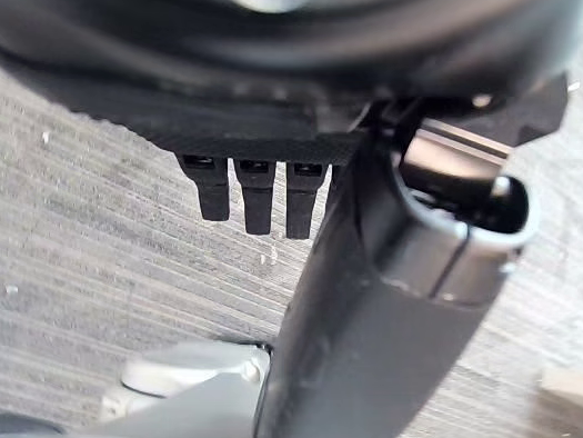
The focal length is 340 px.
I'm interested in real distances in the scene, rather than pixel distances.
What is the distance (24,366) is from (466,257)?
59.4 cm

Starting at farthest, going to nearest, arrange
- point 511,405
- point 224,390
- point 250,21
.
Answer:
1. point 511,405
2. point 224,390
3. point 250,21

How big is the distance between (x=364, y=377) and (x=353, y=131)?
4.6cm

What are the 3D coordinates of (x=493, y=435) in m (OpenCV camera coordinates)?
(0.401, 0.429, 0.629)

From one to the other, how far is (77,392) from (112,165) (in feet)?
1.068

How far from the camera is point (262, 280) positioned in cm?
57.1

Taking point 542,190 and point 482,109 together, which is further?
point 542,190

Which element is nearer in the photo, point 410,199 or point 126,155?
point 410,199

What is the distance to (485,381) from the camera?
65.0 cm

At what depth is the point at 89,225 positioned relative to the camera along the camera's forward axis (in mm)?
500

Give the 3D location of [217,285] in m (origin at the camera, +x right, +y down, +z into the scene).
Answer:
(-0.120, 0.107, 0.546)

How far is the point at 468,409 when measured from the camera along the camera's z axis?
2.057ft

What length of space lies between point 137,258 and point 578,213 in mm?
1028

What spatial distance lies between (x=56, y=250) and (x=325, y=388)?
53.5 cm

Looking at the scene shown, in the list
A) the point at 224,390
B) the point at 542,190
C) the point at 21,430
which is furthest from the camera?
the point at 542,190

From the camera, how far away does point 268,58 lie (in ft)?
0.155

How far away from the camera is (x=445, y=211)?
2.11 inches

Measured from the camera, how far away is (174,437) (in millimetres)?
85

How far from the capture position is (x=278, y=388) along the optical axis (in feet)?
0.256

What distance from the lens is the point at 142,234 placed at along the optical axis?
0.520m

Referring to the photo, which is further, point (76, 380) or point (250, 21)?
point (76, 380)

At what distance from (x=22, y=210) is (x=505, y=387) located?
0.903m

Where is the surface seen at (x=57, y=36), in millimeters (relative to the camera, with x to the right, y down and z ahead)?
(-32, -25, 49)
